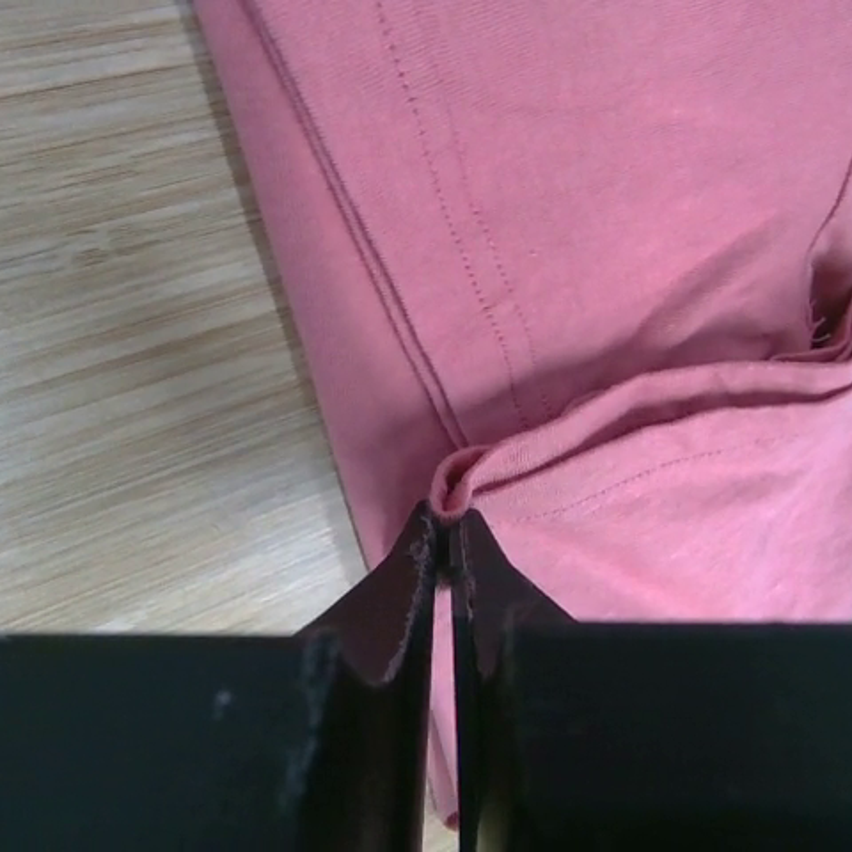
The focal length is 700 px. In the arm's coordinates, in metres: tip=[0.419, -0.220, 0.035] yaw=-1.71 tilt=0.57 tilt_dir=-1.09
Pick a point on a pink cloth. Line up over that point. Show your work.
Pink cloth: at (671, 267)
Going straight down, the gripper lands at: (422, 483)
Offset right in the image ≈ 0.063 m
Offset up in the image ≈ 0.042 m
Image right, in the arm's axes = (cos(yaw), sin(yaw)) = (cos(-1.71), sin(-1.71)) = (-0.139, -0.990)
Image up, in the arm's axes = (-sin(yaw), cos(yaw)) = (0.990, -0.139)
Move = offset right × image right + offset up × image up = 0.063 × (-0.139, -0.990) + 0.042 × (0.990, -0.139) = (0.033, -0.068) m
Target = tip + move = (0.419, -0.220) + (0.033, -0.068) = (0.452, -0.288) m
Distance to move = √(0.033² + (-0.068)²) = 0.076 m
Lined up to begin with (within 0.02 m)? 0.076 ≥ 0.02, so no
